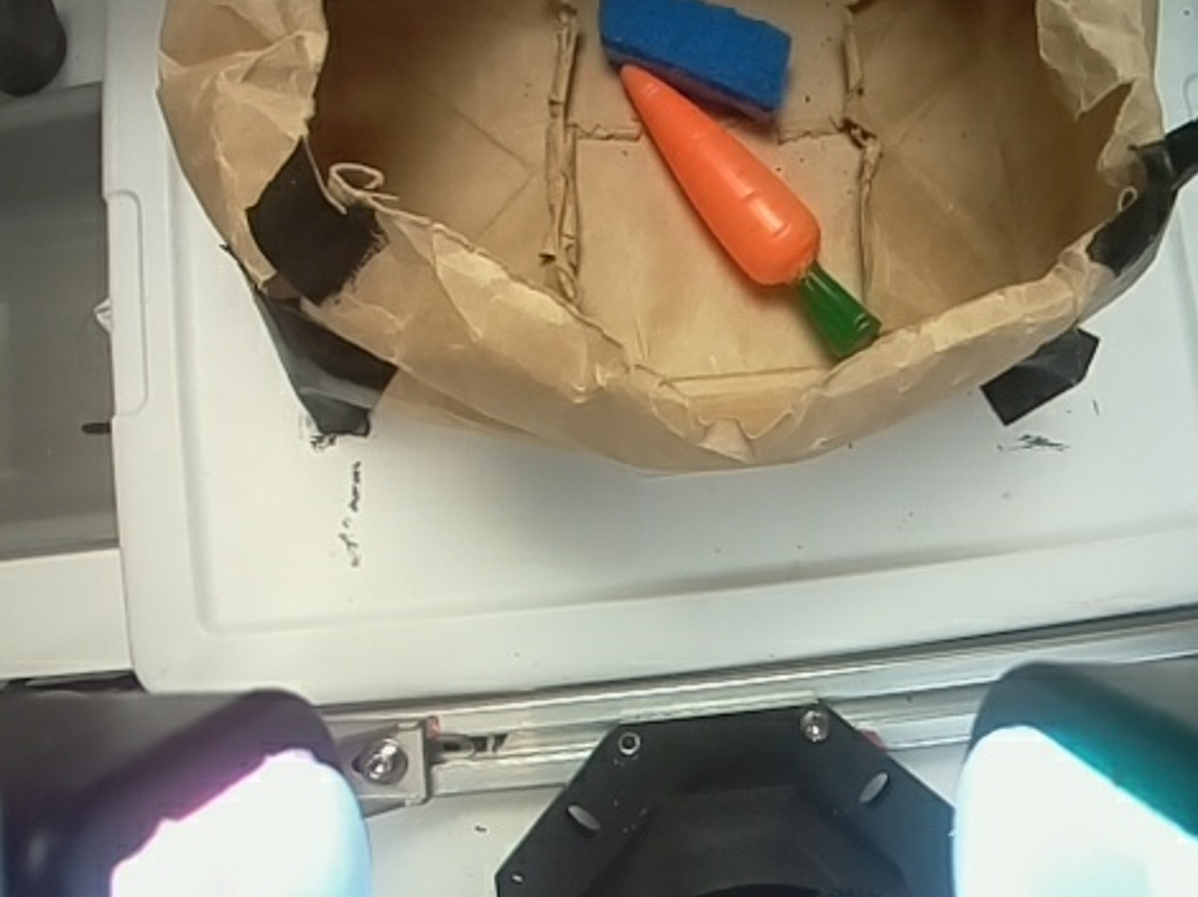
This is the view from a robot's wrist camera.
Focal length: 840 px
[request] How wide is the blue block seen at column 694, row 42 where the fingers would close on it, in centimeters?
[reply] Roughly 3.0 centimeters.
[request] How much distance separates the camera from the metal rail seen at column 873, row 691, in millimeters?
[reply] Approximately 275 millimeters.
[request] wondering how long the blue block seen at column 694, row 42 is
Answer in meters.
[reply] I'd say 0.067 meters.
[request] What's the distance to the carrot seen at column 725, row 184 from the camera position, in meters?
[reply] I'd say 0.277 meters.
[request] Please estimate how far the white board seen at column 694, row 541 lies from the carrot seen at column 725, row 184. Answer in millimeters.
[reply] Straight line: 119 millimeters.
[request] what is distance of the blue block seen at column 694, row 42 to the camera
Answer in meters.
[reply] Estimated at 0.280 meters.
